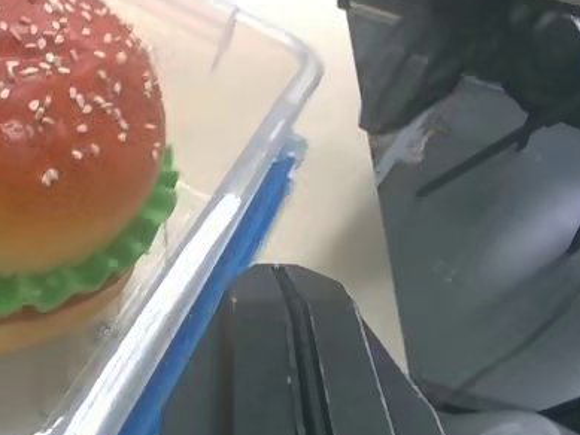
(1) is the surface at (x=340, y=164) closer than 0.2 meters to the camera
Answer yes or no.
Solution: no
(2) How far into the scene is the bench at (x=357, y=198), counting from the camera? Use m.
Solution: approximately 0.283 meters
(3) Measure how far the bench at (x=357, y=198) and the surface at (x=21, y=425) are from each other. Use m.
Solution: approximately 0.178 meters
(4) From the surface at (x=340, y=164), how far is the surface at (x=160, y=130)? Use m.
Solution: approximately 0.135 meters
